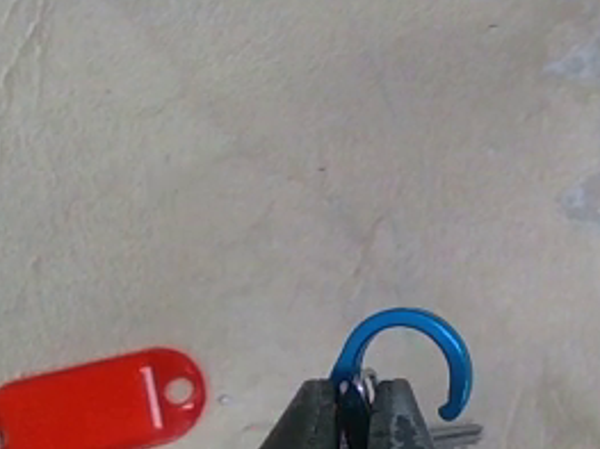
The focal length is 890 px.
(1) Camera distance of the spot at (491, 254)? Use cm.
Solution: Around 22.9 centimeters.
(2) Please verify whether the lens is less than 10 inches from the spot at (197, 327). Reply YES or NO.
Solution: YES
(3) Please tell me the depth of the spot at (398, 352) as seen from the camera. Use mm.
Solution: Around 222 millimeters.
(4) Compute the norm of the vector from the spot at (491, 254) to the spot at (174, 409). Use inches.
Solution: It comes to 3.5 inches.
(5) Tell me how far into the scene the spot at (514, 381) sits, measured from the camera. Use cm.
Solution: Estimated at 23.1 centimeters.
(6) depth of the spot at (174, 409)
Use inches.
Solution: The camera is 8.0 inches from the spot at (174, 409).
